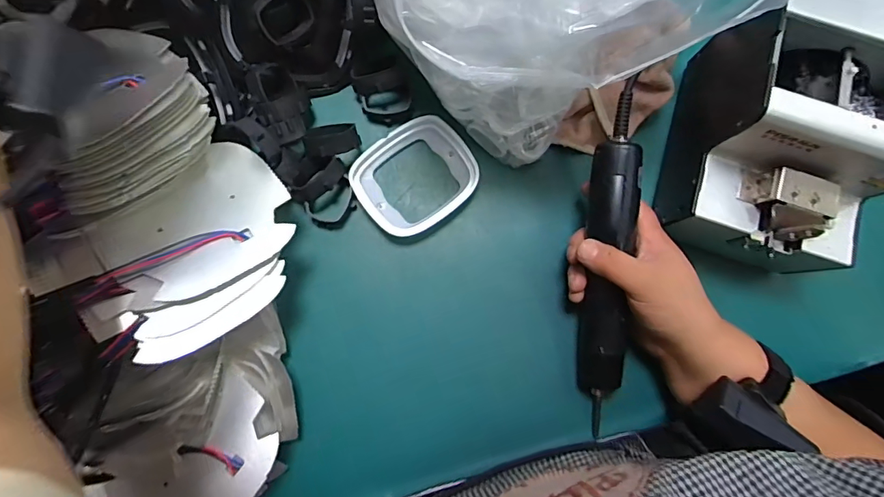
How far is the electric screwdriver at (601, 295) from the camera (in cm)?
37.2
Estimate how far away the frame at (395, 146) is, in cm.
41.9
